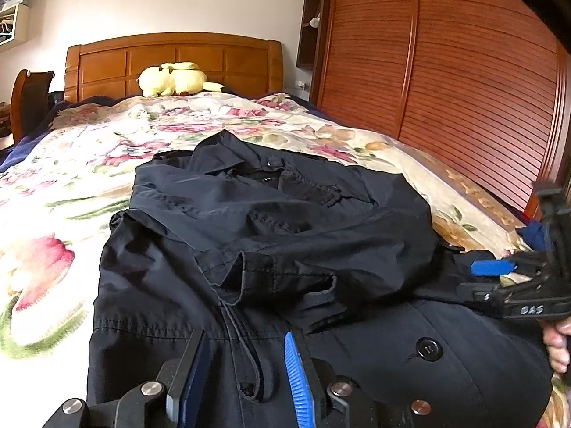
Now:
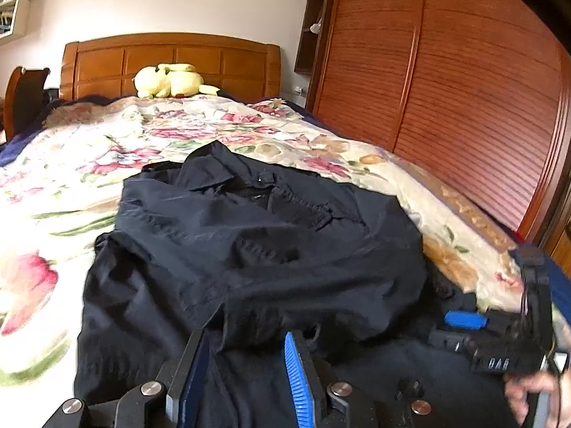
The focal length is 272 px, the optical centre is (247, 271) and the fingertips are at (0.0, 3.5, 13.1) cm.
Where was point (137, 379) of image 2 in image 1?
[155, 338]
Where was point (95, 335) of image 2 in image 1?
[113, 298]
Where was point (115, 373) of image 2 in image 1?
[133, 331]
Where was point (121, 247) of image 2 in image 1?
[137, 223]
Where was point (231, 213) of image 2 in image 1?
[243, 192]
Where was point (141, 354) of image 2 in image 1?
[160, 314]
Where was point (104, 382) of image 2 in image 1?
[122, 339]
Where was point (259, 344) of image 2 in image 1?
[276, 295]
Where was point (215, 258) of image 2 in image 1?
[230, 229]
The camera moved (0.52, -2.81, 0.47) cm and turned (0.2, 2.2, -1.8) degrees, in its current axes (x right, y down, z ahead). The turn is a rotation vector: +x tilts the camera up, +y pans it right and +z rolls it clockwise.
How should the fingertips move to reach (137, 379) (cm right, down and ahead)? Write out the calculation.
In image 1: (155, 338)
Lens distortion: too large to triangulate
Depth by eye ≈ 15.2 cm
Right of the camera ≈ -7.0 cm
Down from the camera ≈ 6.9 cm
Offset = (right, down, depth) - fingertips = (-7.0, 6.9, 15.2) - (0.0, 3.5, 13.1) = (-7.0, 3.4, 2.1) cm
Would closing now pinch that exact spot? no
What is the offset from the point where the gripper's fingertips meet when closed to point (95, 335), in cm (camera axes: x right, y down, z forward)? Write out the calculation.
In image 1: (113, 298)
Lens distortion: too large to triangulate
Depth by eye ≈ 16.3 cm
Right of the camera ≈ -10.5 cm
Down from the camera ≈ 4.4 cm
Offset = (right, down, depth) - fingertips = (-10.5, 4.4, 16.3) - (0.0, 3.5, 13.1) = (-10.5, 0.9, 3.2) cm
Would closing now pinch that exact spot? no
